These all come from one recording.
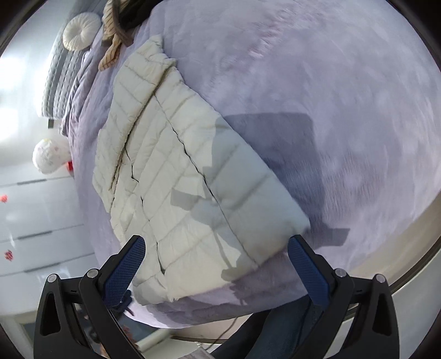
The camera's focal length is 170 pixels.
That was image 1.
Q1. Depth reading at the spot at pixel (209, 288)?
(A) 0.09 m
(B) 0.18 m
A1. B

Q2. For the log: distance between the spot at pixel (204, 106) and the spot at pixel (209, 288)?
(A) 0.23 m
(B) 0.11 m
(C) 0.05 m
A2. A

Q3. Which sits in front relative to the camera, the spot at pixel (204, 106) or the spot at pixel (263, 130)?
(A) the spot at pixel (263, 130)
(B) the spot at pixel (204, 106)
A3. A

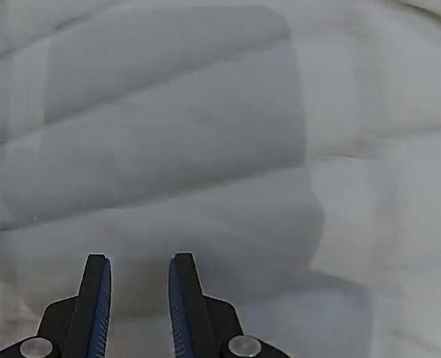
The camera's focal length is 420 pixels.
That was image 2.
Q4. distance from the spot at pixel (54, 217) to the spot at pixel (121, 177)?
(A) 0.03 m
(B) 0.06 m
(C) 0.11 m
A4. A

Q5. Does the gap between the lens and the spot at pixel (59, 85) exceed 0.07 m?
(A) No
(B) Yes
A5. B

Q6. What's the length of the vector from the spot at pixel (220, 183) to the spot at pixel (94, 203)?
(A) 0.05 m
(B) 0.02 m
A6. A

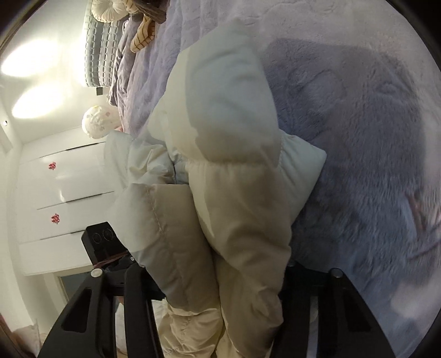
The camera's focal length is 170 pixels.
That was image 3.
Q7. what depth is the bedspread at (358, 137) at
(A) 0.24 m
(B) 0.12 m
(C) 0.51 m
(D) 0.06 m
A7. D

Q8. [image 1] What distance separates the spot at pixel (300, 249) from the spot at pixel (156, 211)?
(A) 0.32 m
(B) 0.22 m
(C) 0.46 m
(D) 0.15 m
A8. B

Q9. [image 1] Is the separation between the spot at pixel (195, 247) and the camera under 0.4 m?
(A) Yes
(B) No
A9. A

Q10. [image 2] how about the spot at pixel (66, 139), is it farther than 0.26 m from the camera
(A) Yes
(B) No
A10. B

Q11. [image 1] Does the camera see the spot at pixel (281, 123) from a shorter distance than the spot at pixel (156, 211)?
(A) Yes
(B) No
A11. A

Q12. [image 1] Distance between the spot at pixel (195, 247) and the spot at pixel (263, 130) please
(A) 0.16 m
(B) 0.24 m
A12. A

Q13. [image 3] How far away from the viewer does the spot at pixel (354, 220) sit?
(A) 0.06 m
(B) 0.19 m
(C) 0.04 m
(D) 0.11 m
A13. A

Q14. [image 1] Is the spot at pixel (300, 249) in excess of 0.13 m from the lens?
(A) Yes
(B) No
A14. B

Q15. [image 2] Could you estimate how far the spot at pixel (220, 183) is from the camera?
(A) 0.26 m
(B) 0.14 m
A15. B

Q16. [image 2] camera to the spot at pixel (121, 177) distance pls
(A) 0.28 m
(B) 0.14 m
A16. B

